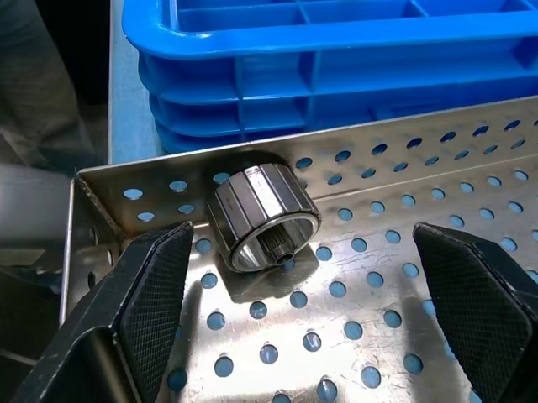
### What's the actual width across the corner roller? Use a full sentence.
From the image, the width of the corner roller is estimated at 0.032 metres.

